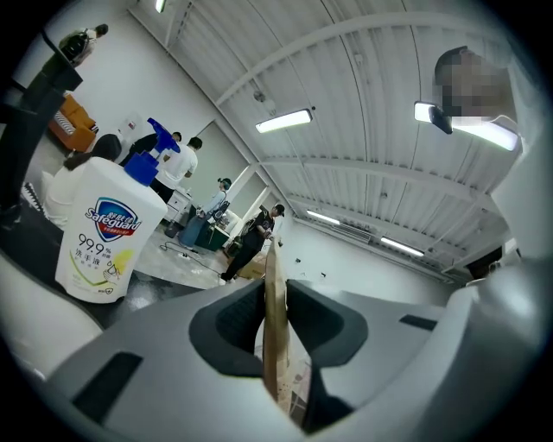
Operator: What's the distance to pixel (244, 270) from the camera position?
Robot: 2.62 m
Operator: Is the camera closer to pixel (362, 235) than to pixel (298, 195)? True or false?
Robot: true
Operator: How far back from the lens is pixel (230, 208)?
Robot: 3.55 m
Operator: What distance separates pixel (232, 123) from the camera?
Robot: 2.52 m
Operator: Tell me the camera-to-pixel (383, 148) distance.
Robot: 1.41 m
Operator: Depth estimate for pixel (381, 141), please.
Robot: 1.35 m
